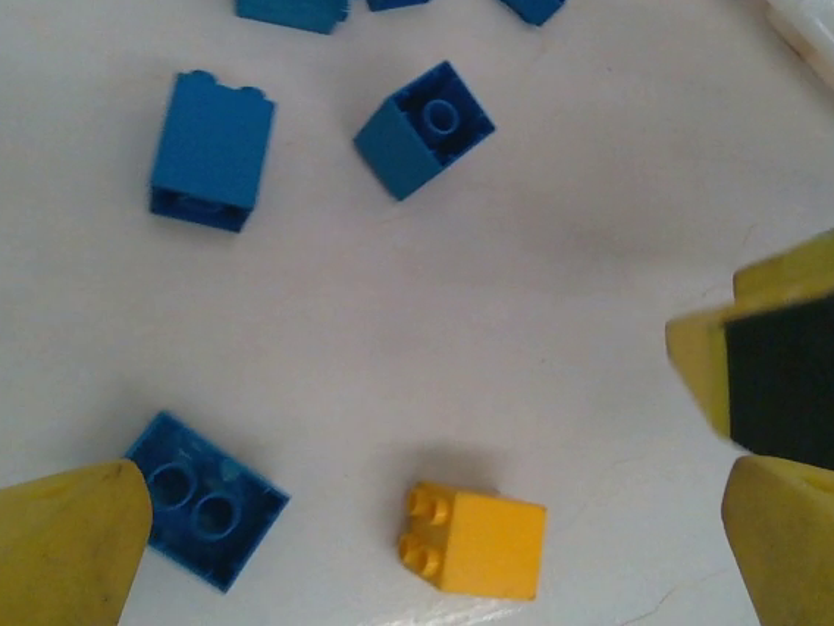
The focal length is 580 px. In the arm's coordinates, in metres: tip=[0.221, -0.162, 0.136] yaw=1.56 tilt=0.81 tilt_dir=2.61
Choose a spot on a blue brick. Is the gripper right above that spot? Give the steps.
Blue brick: pixel (216, 509)
Where the gripper would land: (272, 447)
Offset right in the image ≈ -0.020 m
Offset up in the image ≈ -0.016 m
Image right, in the arm's axes = (cos(yaw), sin(yaw)) = (cos(1.56), sin(1.56)) = (0.011, 1.000)
Image up, in the arm's axes = (-sin(yaw), cos(yaw)) = (-1.000, 0.011)
Move = offset right * image right + offset up * image up = -0.020 * (0.011, 1.000) + (-0.016) * (-1.000, 0.011) = (0.016, -0.020) m
Target = tip + move = (0.221, -0.162) + (0.016, -0.020) = (0.237, -0.182) m
Distance to move = sqrt(0.016^2 + (-0.020)^2) = 0.026 m
Lined up (within 0.02 m)? 0.026 >= 0.02, so no
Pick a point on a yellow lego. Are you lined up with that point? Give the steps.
Yellow lego: pixel (469, 542)
Where the gripper would land: (272, 447)
Offset right in the image ≈ 0.060 m
Offset up in the image ≈ -0.031 m
Image right, in the arm's axes = (cos(yaw), sin(yaw)) = (cos(1.56), sin(1.56)) = (0.011, 1.000)
Image up, in the arm's axes = (-sin(yaw), cos(yaw)) = (-1.000, 0.011)
Move = offset right * image right + offset up * image up = 0.060 * (0.011, 1.000) + (-0.031) * (-1.000, 0.011) = (0.032, 0.060) m
Target = tip + move = (0.221, -0.162) + (0.032, 0.060) = (0.253, -0.102) m
Distance to move = sqrt(0.032^2 + 0.060^2) = 0.068 m
Lined up (within 0.02 m)? 0.068 >= 0.02, so no
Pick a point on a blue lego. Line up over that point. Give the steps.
Blue lego: pixel (429, 121)
Where the gripper would land: (272, 447)
Offset right in the image ≈ 0.040 m
Offset up in the image ≈ 0.111 m
Image right, in the arm's axes = (cos(yaw), sin(yaw)) = (cos(1.56), sin(1.56)) = (0.011, 1.000)
Image up, in the arm's axes = (-sin(yaw), cos(yaw)) = (-1.000, 0.011)
Move = offset right * image right + offset up * image up = 0.040 * (0.011, 1.000) + 0.111 * (-1.000, 0.011) = (-0.111, 0.041) m
Target = tip + move = (0.221, -0.162) + (-0.111, 0.041) = (0.110, -0.121) m
Distance to move = sqrt((-0.111)^2 + 0.041^2) = 0.118 m
Lined up to begin with (within 0.02 m)? 0.118 >= 0.02, so no
